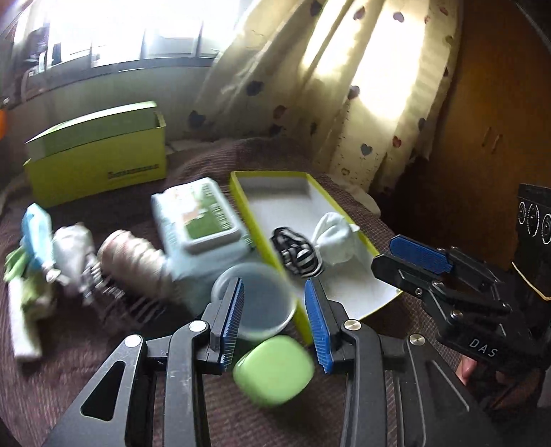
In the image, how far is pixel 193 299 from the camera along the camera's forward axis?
183mm

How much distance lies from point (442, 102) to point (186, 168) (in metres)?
1.01

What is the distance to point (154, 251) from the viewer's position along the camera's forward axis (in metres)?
0.19

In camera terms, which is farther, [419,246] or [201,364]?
[419,246]

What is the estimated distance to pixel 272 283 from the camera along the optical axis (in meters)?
0.19

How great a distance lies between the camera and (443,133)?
2.286 ft

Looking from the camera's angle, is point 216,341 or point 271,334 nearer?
point 216,341

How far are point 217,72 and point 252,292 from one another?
51.7 cm

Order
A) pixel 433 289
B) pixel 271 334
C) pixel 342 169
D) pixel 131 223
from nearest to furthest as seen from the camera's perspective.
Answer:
pixel 433 289 → pixel 271 334 → pixel 131 223 → pixel 342 169

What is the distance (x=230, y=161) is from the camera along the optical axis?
0.39 m

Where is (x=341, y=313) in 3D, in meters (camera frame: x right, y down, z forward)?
(0.029, 0.039, 0.088)

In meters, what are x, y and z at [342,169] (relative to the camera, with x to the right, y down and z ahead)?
(0.278, -0.226, 0.865)

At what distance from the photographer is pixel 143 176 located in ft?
1.06

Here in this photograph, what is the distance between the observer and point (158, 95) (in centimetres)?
41.8

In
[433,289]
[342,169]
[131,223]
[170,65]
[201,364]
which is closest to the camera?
[201,364]

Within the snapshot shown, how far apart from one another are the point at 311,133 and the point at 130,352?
2.386 ft

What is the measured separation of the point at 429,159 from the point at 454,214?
27.0cm

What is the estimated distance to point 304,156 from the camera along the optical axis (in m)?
0.56

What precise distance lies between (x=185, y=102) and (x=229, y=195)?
1.061 feet

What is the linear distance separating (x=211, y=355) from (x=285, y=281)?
132 millimetres

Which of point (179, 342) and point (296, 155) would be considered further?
point (296, 155)

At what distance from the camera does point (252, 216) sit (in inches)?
11.19

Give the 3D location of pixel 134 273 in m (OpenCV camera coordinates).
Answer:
(-0.125, 0.044, 0.163)
